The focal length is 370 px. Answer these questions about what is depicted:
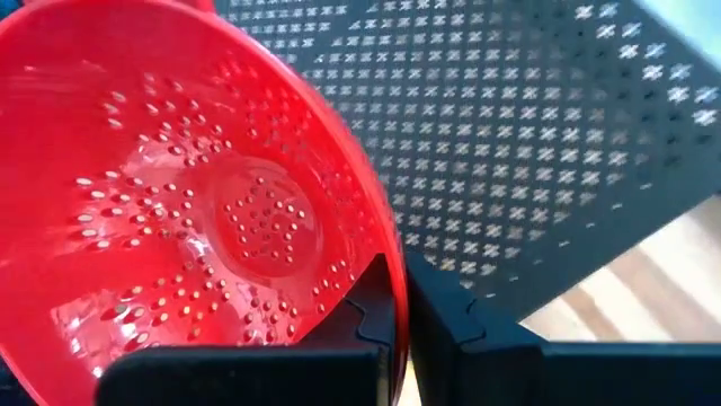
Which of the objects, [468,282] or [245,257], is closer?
[245,257]

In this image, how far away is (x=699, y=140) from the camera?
177mm

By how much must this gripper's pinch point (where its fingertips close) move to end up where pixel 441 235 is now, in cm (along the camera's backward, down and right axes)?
(-10.7, -0.1, 3.2)

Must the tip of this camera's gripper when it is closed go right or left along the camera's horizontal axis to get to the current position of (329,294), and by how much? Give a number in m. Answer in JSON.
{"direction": "left", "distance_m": 0.026}

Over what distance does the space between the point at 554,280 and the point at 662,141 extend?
0.088 metres

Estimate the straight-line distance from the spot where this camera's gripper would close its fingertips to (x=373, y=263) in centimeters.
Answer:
1.6

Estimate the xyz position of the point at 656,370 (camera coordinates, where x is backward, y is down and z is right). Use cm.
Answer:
(-3.6, 1.6, 2.8)

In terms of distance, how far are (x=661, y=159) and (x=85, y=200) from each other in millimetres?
263

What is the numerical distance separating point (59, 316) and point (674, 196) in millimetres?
277

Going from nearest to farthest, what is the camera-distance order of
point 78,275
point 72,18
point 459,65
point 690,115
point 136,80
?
point 72,18, point 136,80, point 78,275, point 690,115, point 459,65

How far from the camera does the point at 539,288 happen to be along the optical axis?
195 mm

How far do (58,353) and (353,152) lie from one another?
0.143 m

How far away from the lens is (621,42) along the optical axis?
191mm

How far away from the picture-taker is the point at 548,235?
19.6cm

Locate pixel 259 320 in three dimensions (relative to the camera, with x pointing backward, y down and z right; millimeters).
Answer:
(-156, 50, -47)

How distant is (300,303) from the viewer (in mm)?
152

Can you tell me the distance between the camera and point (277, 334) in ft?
0.500

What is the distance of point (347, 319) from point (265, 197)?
96 millimetres

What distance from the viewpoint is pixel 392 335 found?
0.062 m

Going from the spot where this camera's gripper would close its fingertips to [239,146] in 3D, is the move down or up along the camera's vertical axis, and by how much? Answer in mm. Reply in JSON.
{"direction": "up", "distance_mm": 41}

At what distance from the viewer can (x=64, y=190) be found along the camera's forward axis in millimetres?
139

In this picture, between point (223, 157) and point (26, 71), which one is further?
point (223, 157)

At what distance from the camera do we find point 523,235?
0.657ft

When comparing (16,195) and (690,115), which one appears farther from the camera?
(690,115)

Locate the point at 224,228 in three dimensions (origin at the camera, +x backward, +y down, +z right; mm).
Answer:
(-160, 10, -63)

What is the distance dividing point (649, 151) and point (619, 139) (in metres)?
0.015

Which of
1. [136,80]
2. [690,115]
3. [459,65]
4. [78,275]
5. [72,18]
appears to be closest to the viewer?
[72,18]
